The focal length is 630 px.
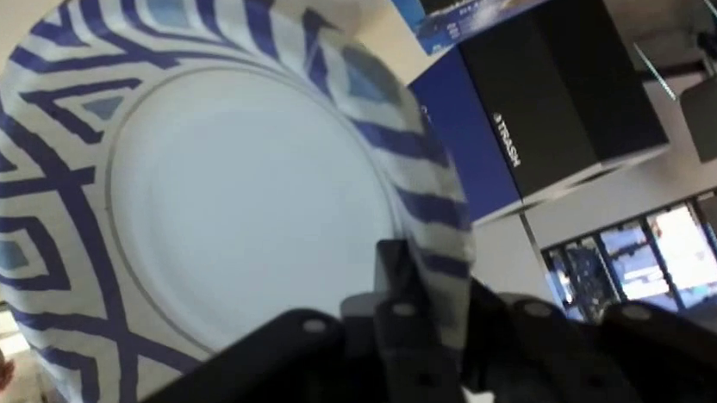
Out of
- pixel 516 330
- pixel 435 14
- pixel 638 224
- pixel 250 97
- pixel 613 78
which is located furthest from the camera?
pixel 638 224

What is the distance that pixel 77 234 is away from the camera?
7.85 inches

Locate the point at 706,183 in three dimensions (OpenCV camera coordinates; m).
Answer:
(2.251, -0.112, 4.389)

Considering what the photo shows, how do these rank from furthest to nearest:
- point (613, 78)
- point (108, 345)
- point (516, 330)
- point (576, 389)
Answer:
point (613, 78) → point (108, 345) → point (516, 330) → point (576, 389)

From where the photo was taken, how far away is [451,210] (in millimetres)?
131

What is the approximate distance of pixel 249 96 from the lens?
0.588 feet

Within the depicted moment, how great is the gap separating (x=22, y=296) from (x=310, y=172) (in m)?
0.101

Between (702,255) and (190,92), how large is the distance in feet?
15.545

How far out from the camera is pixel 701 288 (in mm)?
4286

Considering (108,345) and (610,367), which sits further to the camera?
(108,345)

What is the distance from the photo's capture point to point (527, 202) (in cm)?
248.1

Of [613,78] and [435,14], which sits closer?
[435,14]

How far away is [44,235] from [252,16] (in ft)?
0.367

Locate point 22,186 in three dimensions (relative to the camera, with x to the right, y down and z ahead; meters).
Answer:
(-0.104, -0.005, 0.188)

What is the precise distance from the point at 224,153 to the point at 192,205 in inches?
0.93

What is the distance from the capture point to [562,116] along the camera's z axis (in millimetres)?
2168

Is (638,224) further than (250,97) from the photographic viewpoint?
Yes

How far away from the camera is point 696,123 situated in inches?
137.83

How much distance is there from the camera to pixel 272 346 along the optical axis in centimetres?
11.1

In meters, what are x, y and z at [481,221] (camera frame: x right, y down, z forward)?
(0.484, 0.082, 2.587)

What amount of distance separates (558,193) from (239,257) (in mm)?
2348

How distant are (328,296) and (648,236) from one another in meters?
4.388

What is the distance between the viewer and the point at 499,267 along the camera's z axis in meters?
2.912
